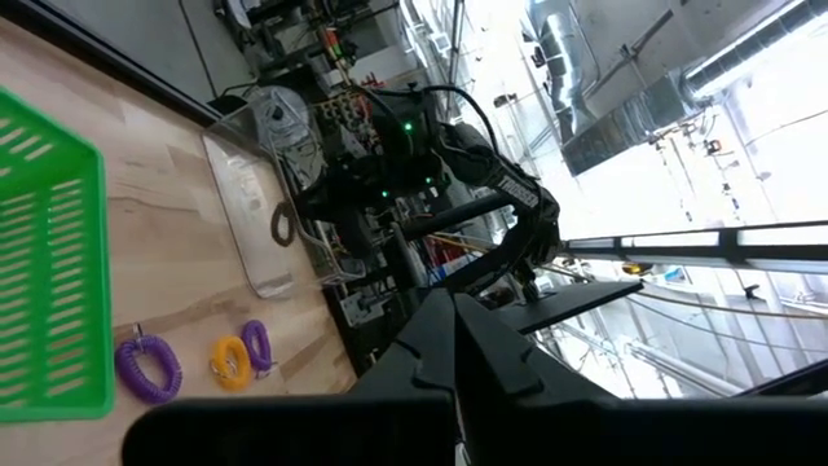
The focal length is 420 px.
Looking at the purple spring keychain at <148, 343>, how wide is it? Use centimeters. A rough figure will do. Answer in JSON.
Answer: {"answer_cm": 6}
How far is it from the purple spring keychain at <148, 343> over to the orange keychain at <234, 370>? Use centimeters. A rough figure will do. Answer in JSON.
Answer: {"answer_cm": 12}
